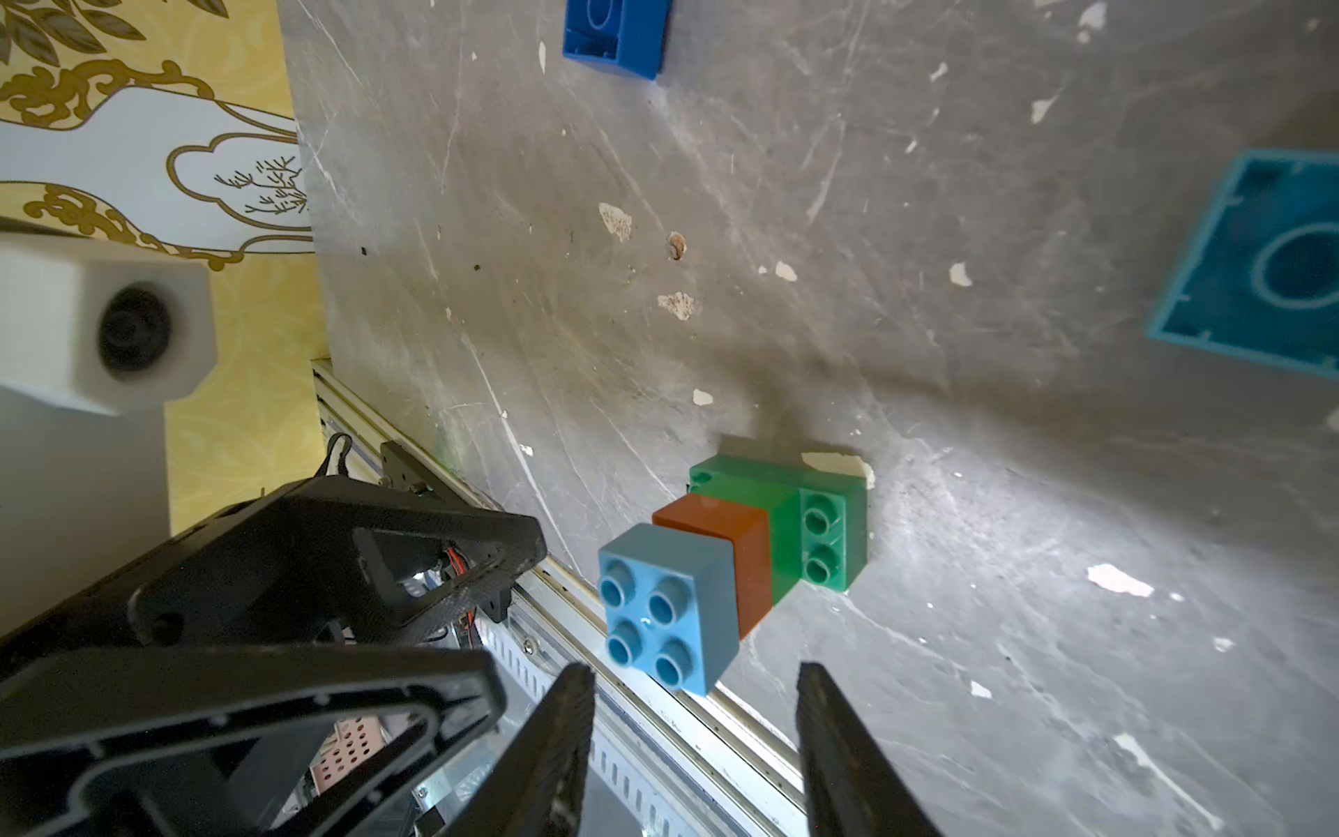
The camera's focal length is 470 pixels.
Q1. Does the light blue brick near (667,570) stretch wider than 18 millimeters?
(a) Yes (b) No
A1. a

